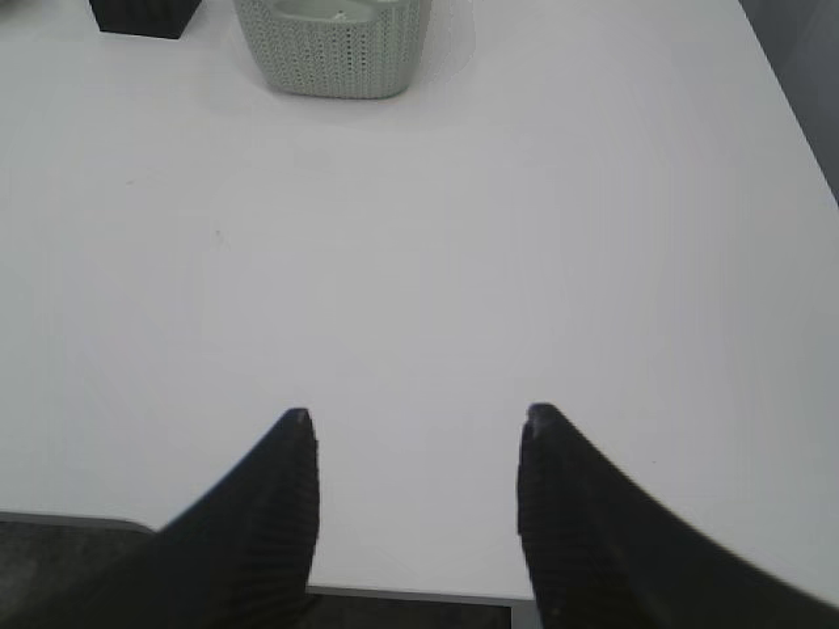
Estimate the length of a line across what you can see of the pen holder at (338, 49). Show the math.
Real size ≈ 13.0 cm
Opposite edges: (251, 49), (420, 49)
Size in pixels = 420 - 251 = 169 px
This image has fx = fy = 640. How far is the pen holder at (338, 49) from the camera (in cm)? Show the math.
Distance from the camera = focal length * real size / size in pixels = 640 * 13.0 / 169 = 49.2 cm
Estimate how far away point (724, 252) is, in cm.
44.9
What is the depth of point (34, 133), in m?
0.49
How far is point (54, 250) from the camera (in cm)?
42.2
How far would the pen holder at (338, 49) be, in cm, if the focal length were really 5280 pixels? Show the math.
Distance from the camera = focal length * real size / size in pixels = 5280 * 13.0 / 169 = 406.2 cm
